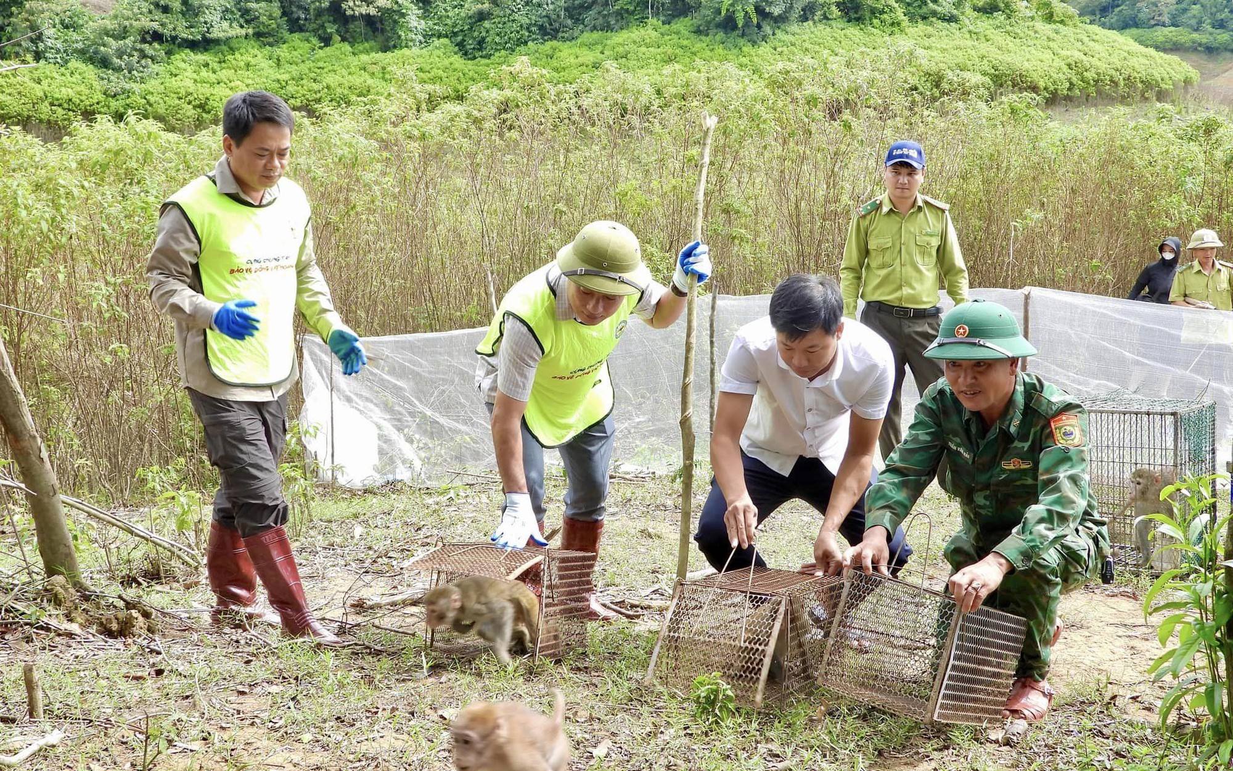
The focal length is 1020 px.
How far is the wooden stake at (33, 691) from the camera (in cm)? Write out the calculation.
Edges: (29, 662), (37, 719)
Physical span: about 16.7 cm
Span in pixels = sqrt((37 - 29)^2 + (719 - 662)^2) = 58 px
Depth = focal length * physical span / span in pixels = 1020 * 16.7 / 58 = 293.7 cm
